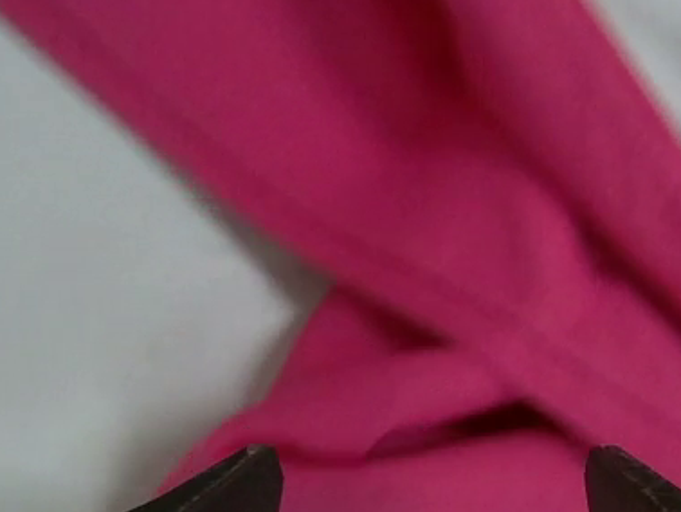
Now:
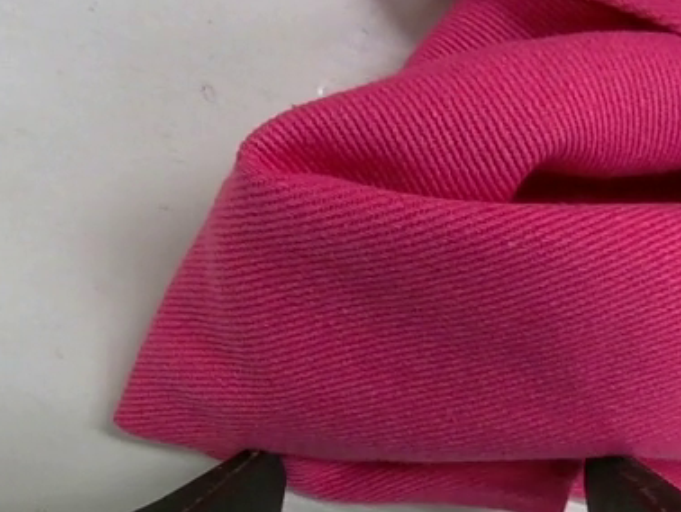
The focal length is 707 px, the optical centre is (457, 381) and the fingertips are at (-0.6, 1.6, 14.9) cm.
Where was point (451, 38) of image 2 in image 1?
[322, 343]
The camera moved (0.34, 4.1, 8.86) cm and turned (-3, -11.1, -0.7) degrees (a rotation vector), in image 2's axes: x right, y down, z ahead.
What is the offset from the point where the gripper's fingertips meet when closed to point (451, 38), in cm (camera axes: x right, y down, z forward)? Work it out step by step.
In image 1: (322, 343)
Lens distortion: small
With the camera's turn undone = (322, 343) rotated by (3, 11.1, 0.7) degrees = (461, 306)
Shift in y = 306 − 38 = 268 px
Pixels from centre = 306 − 381 = -75 px
Depth = (focal length × move down − pixels from centre × move ahead) ÷ shift = (707 × 4.1 − (-75) × 8.86) ÷ 268 = (2898.7 − (-664.5)) ÷ 268 = 3563.2 ÷ 268 = 13.3 cm
Right of the camera = (x − centre x) × depth ÷ focal length = (451 − 457) × 13.3 ÷ 707 = -0.1 cm
Down from the camera = (y − centre y) × depth ÷ focal length = (38 − 381) × 13.3 ÷ 707 = -6.5 cm
From the fingertips = (right, down, depth) − fingertips = (-0.1, -6.5, 13.3) − (-0.6, 1.6, 14.9) = (0.5, -8.1, -1.6) cm
Is that point where the fingertips would close? no
